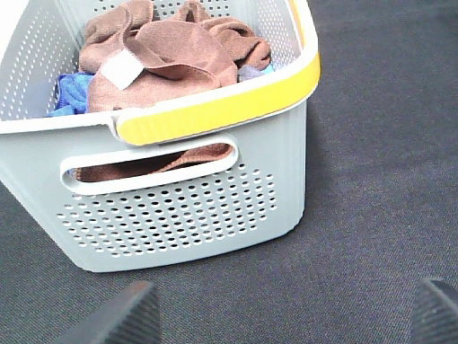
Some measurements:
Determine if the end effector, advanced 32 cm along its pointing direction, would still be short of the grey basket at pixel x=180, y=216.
no

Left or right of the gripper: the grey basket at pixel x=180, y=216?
left

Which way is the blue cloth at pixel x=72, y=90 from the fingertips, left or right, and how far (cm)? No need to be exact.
22 cm to the left

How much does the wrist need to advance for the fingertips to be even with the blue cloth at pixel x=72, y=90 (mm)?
390 mm

